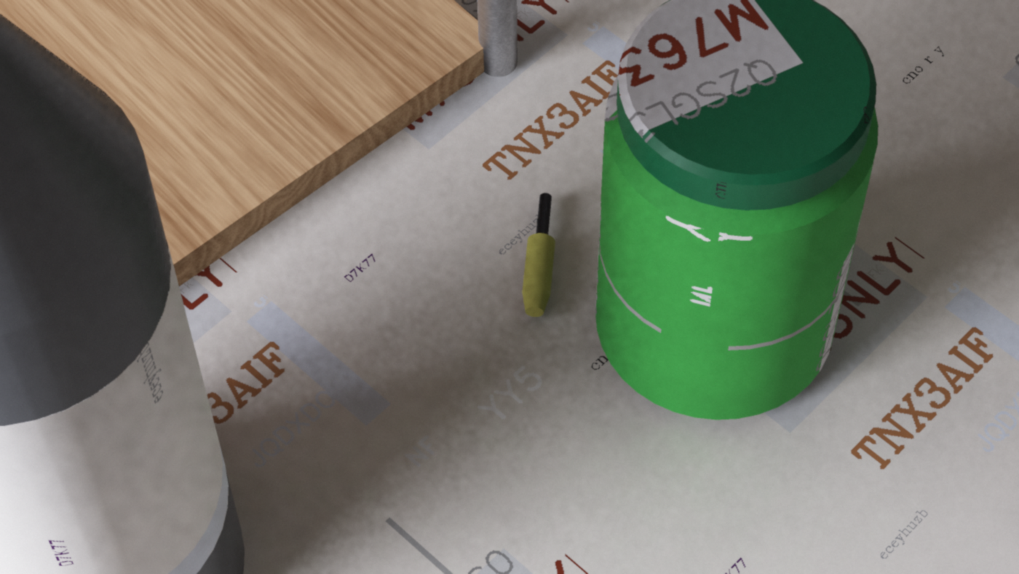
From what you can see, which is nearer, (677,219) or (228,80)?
(677,219)

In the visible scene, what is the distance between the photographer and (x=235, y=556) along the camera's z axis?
59.6 centimetres

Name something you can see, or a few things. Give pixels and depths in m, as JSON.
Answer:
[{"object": "plug", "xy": [538, 262], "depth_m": 0.657}]

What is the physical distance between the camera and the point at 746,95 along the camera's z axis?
54.7 cm

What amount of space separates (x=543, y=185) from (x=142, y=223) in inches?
9.77

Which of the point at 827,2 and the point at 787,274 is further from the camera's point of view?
the point at 827,2

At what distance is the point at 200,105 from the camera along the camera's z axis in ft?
2.255

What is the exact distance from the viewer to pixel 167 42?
70.2cm

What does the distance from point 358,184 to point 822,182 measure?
194 millimetres

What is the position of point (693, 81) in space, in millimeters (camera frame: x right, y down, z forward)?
(48, -54, 549)

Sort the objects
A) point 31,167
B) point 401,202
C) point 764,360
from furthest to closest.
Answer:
1. point 401,202
2. point 764,360
3. point 31,167

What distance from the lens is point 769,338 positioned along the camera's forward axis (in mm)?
593

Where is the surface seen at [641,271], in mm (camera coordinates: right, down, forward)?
(37, -4, 581)

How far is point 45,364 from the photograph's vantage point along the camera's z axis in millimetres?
450

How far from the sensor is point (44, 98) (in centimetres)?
42.5

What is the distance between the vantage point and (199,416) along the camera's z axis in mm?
529

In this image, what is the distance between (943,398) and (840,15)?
0.503 ft

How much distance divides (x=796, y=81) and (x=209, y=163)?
0.213 metres
